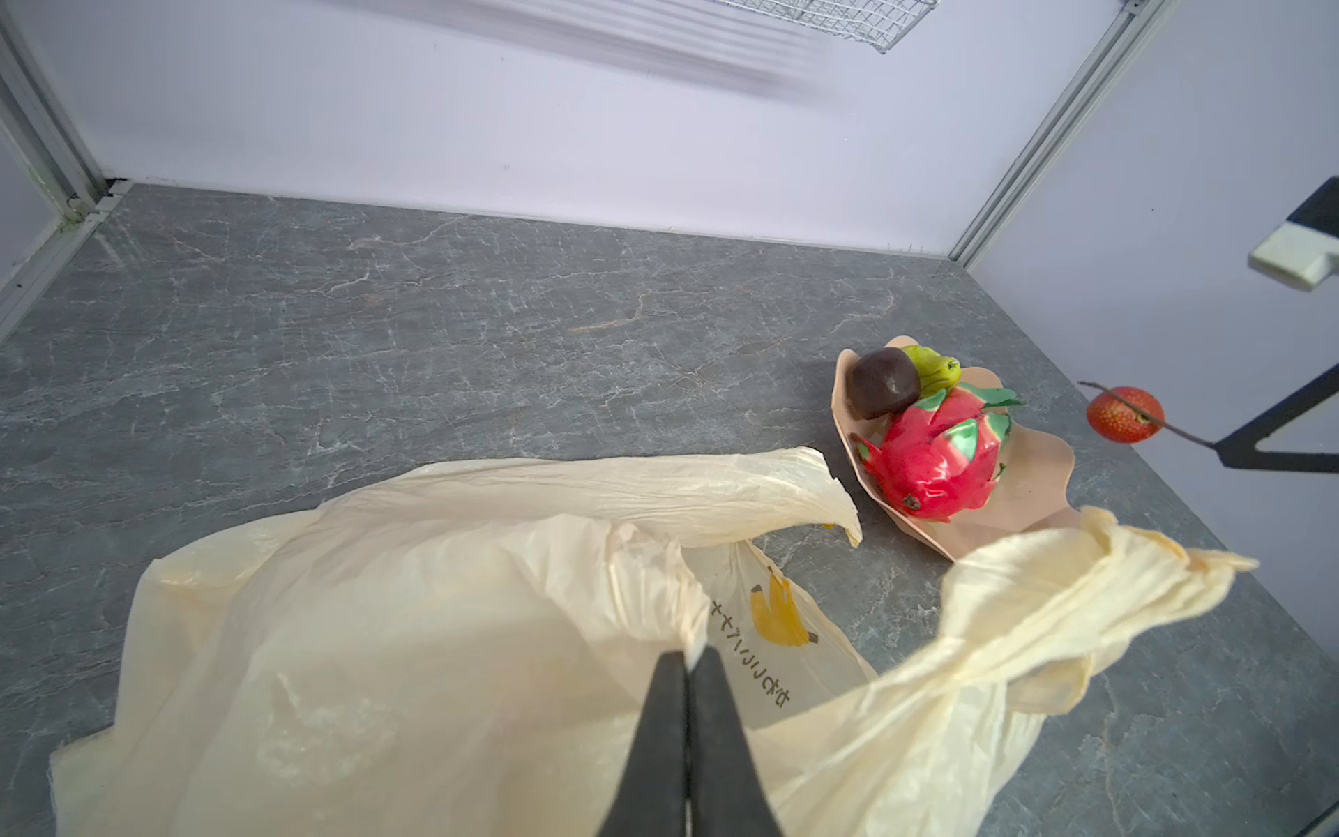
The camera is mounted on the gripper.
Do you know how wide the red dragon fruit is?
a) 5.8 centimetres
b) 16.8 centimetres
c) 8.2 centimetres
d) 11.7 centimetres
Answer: d) 11.7 centimetres
